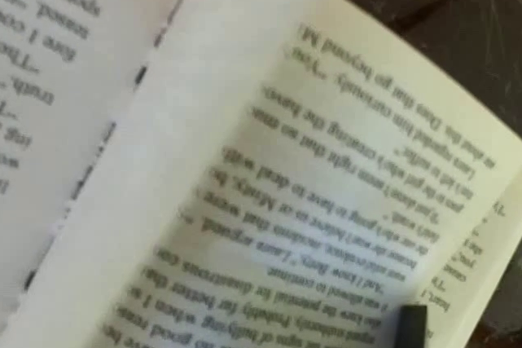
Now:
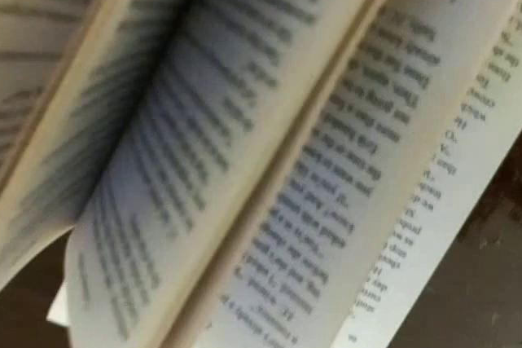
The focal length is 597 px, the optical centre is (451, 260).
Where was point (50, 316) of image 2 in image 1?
out of view
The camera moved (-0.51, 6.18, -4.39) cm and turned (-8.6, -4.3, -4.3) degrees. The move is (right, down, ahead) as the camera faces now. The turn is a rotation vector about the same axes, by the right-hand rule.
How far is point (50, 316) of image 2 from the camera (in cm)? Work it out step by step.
Same point in image 1: out of view, so can't triangulate
Estimated depth ~ 22.9 cm
